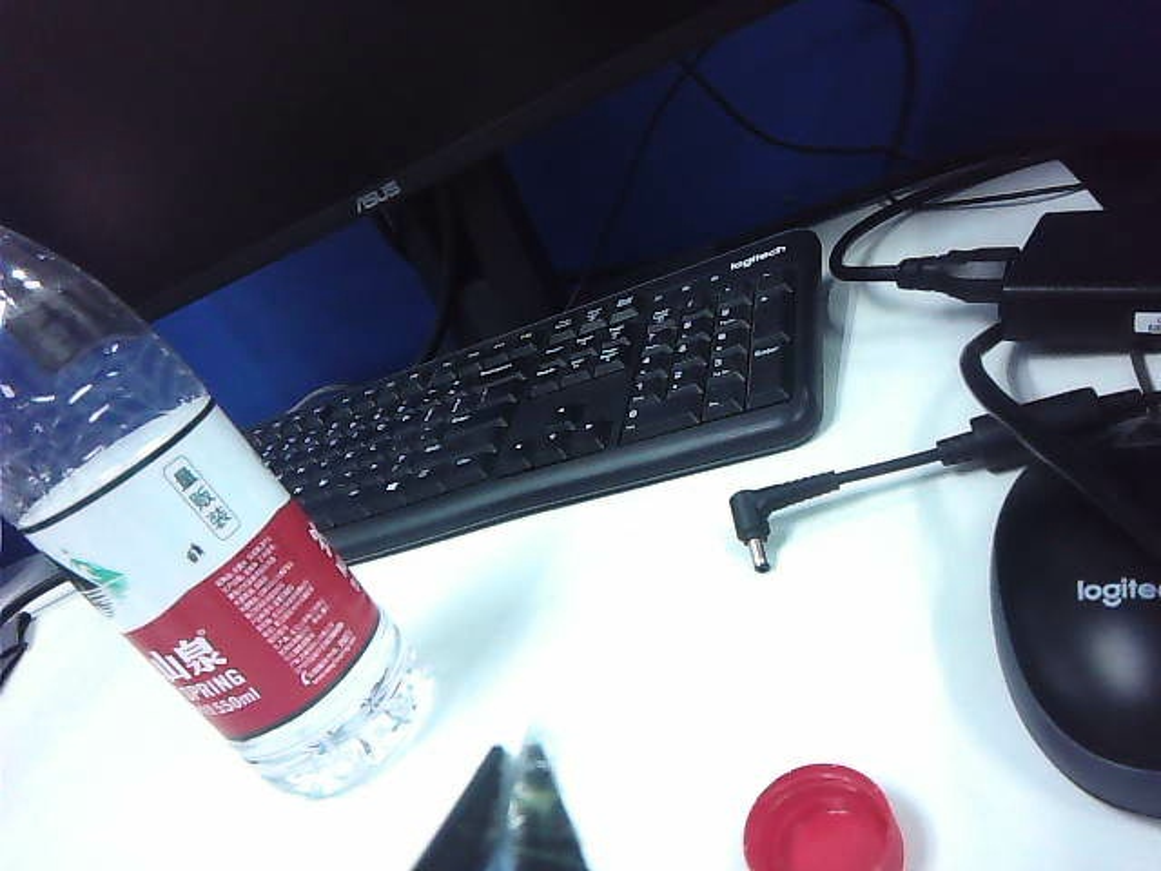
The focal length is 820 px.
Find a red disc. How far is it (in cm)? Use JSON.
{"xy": [820, 817], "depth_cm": 18.6}
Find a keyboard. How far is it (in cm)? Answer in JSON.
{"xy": [682, 372], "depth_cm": 36.6}
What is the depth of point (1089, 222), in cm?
30.6
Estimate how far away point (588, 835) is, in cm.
22.0
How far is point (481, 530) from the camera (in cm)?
38.7
